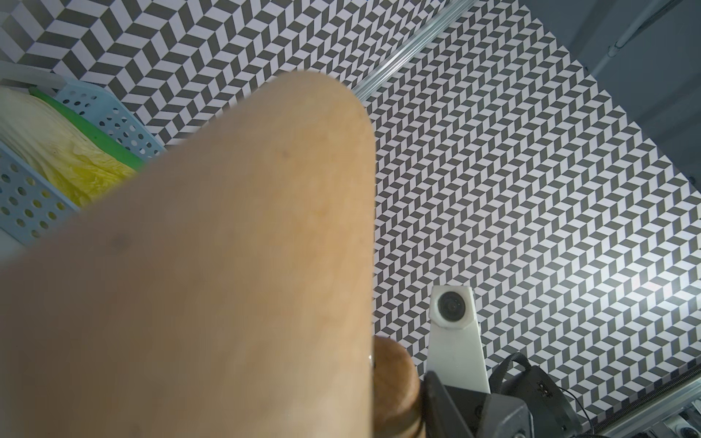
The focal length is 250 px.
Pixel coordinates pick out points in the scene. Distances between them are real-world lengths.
Straight-line distance, pixel (583, 187) to pixel (366, 364): 792 millimetres.
As the crow flies, pixel (489, 44) to pixel (226, 61) is 681 millimetres.
Measured point to point, pixel (502, 180) and pixel (220, 108) are 696 millimetres apart.
